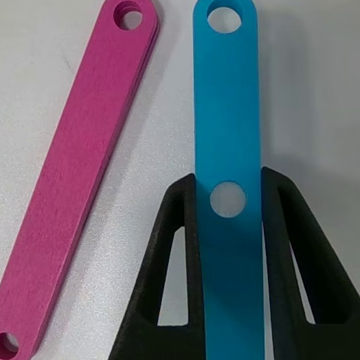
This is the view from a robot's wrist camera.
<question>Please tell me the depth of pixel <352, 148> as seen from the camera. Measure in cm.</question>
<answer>13.7 cm, roughly.</answer>
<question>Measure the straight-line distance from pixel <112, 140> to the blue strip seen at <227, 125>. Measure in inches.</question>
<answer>Around 1.5 in.</answer>
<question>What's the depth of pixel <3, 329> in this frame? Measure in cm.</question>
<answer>Looks like 14.2 cm.</answer>
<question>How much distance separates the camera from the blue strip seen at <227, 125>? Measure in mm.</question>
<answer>Close to 129 mm.</answer>
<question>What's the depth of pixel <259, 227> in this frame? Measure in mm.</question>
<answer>Roughly 125 mm from the viewpoint.</answer>
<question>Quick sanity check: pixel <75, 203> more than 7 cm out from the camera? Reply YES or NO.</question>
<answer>YES.</answer>
